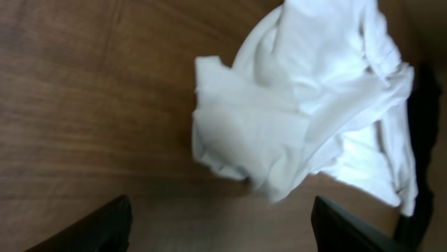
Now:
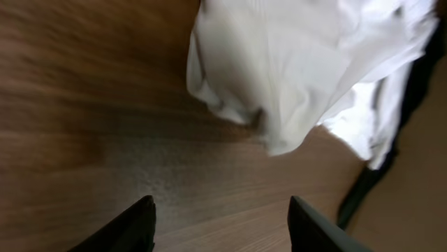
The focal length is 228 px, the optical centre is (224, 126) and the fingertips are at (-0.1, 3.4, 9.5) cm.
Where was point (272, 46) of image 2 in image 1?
[244, 122]
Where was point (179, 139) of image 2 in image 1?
[192, 197]
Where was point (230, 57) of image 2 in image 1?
[216, 133]
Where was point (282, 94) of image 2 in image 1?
[261, 153]
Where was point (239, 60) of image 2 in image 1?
[223, 134]
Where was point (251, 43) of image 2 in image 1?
[231, 121]
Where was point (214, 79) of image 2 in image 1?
[210, 149]
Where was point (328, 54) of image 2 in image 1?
[289, 119]
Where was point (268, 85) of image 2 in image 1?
[247, 149]
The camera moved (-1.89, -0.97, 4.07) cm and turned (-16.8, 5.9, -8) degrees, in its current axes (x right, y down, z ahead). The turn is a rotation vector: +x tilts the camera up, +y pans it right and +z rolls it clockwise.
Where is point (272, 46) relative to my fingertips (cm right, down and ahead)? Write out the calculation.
Match in image 1: (244, 122)
Lens distortion: small
Corrected for the turn = (244, 122) rotated by (16.8, -5.9, 8) degrees = (226, 54)
Shift in x = 226 - 272 = -46 px
Pixels from centre = 226 - 224 = 2 px
Depth = (focal length * move right - pixels from centre * move ahead) / shift = (228 * (-1.89) - 2 * 4.07) / (-46) = (-430.92 - 8.14) / (-46) = -439.06 / (-46) = 9.5 cm
Right of the camera = (x - centre x) * depth / focal length = (272 - 224) * 9.5 / 228 = 2.0 cm
Down from the camera = (y - centre y) * depth / focal length = (46 - 126) * 9.5 / 228 = -3.3 cm
Offset = (right, down, depth) - fingertips = (2.0, -3.3, 9.5) - (-0.1, 3.4, 9.5) = (2.1, -6.7, 0.0) cm
Between the fingers? no
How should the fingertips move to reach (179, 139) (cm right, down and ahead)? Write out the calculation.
Match in image 1: (192, 197)
Lens distortion: small
Corrected for the turn = (192, 197) rotated by (16.8, -5.9, 8) degrees = (165, 122)
Shift in y = 122 - 139 = -17 px
Pixels from centre = 122 - 126 = -4 px
Depth = (focal length * move down - pixels from centre * move ahead) / shift = (228 * (-0.97) - (-4) * 4.07) / (-17) = (-221.16 - (-16.28)) / (-17) = -204.88 / (-17) = 12.1 cm
Right of the camera = (x - centre x) * depth / focal length = (179 - 224) * 12.1 / 228 = -2.4 cm
Down from the camera = (y - centre y) * depth / focal length = (139 - 126) * 12.1 / 228 = 0.7 cm
Offset = (right, down, depth) - fingertips = (-2.4, 0.7, 12.1) - (-0.1, 3.4, 9.5) = (-2.3, -2.7, 2.6) cm
Between the fingers? no
